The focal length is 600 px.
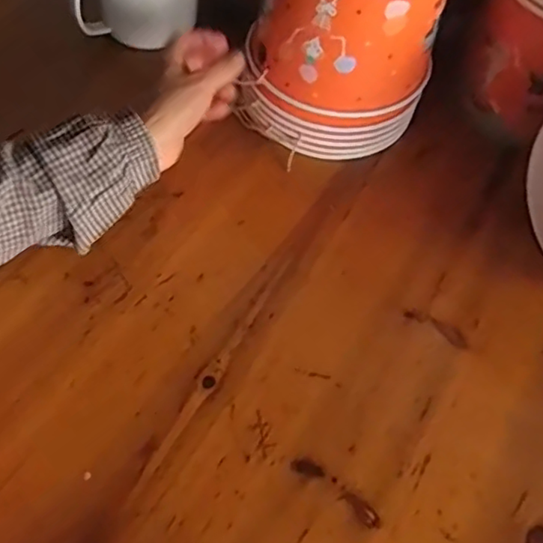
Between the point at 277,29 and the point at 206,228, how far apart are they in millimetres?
170

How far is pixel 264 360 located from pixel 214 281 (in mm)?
74

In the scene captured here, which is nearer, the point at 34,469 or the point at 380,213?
the point at 34,469

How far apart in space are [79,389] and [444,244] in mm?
314

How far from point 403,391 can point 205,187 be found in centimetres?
22.9

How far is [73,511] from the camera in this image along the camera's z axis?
14.57 inches

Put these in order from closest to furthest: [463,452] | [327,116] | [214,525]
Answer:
[214,525] → [463,452] → [327,116]

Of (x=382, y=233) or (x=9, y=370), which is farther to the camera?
(x=382, y=233)

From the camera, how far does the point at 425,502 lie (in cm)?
40.4

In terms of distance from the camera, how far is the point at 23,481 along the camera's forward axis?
0.38 metres

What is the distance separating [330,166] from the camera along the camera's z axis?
1.783 ft

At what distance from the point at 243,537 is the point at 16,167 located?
27.7 cm

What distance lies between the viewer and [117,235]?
478 mm

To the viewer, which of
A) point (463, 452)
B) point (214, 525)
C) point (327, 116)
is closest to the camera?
point (214, 525)

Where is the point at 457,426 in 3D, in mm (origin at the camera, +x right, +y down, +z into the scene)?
(124, 105, 435)

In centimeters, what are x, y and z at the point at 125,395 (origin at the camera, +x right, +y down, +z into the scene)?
(-10.2, 8.5, 41.3)

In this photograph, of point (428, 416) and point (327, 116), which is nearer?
point (428, 416)

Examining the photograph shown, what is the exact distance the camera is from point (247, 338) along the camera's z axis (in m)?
0.45

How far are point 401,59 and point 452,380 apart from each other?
0.805 ft

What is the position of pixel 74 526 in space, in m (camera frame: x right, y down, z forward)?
(-0.121, 0.155, 0.366)

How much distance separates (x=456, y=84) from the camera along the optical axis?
59.0 centimetres

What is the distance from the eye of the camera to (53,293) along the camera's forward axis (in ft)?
1.46

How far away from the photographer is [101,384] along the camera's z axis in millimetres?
415
